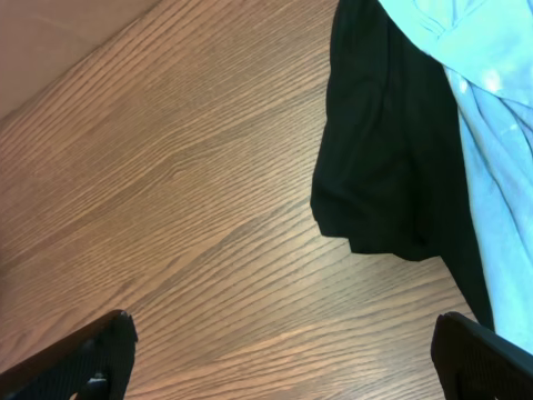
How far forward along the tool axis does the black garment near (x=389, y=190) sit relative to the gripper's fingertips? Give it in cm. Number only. 21.8
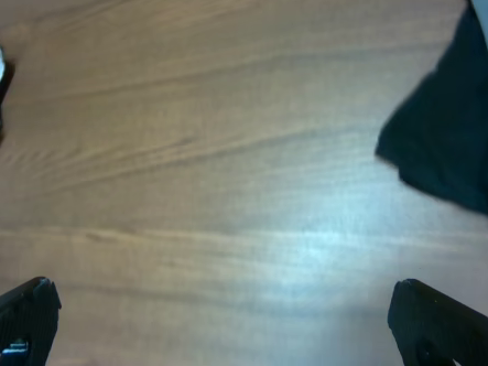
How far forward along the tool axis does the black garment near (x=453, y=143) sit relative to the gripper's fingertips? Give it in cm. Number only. 25.2
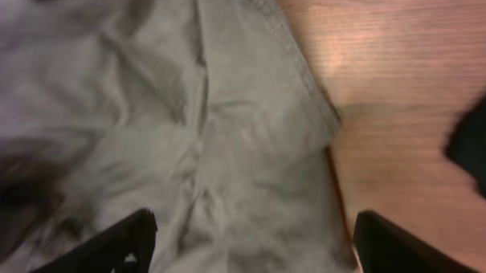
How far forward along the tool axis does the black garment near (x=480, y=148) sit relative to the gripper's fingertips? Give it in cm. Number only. 9.3
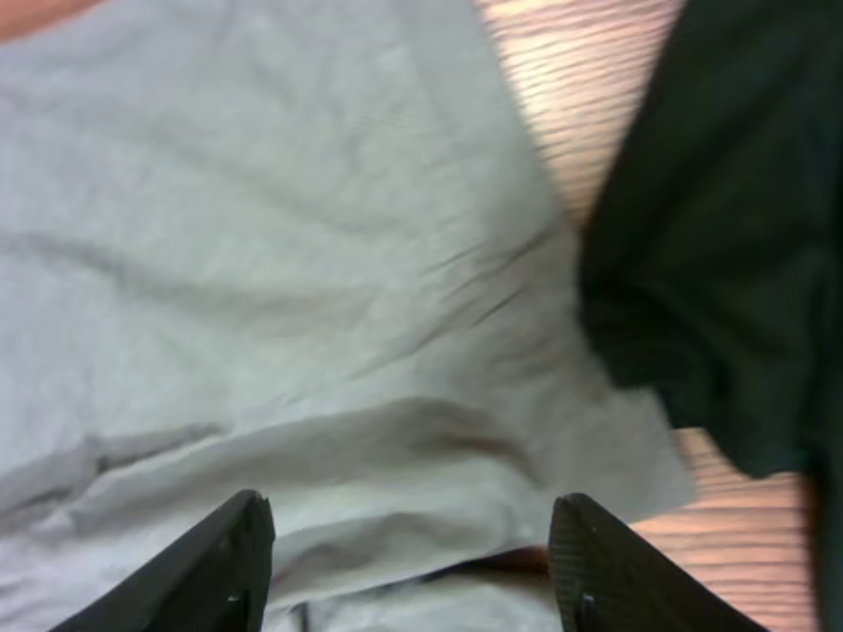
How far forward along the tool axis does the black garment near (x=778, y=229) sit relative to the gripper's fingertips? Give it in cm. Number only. 12.1
